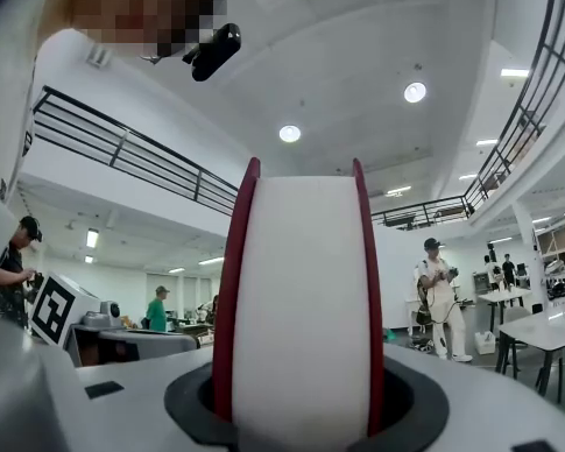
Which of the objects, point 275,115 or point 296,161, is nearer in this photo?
point 275,115

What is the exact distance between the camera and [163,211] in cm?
251.2

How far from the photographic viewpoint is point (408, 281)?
10.918ft

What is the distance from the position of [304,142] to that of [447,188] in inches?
273.73

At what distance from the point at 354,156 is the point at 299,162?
2.114 meters

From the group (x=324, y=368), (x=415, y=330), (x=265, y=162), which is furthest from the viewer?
(x=265, y=162)

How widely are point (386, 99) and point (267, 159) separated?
13.773 feet

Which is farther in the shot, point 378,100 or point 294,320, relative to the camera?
point 378,100

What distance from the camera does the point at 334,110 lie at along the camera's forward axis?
462.2 cm

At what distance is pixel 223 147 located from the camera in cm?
472.4

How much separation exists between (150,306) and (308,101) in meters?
5.963

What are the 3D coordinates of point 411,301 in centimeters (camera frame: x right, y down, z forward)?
(276.9, 155.5, 293.9)

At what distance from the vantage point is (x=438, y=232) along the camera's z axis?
4.266 metres

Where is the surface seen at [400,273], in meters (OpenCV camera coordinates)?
(2.762, 1.053, 3.477)

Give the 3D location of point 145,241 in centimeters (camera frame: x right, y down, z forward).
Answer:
(-330.0, 27.3, 372.4)

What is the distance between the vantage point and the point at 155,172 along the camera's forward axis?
9.275ft

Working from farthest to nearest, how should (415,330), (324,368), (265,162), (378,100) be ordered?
1. (265,162)
2. (378,100)
3. (415,330)
4. (324,368)

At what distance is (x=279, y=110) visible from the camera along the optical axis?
4614mm

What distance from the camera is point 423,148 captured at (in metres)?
5.212

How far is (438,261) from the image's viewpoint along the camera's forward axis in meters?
1.949

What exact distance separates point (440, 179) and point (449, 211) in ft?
8.765

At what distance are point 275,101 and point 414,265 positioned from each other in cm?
545.9
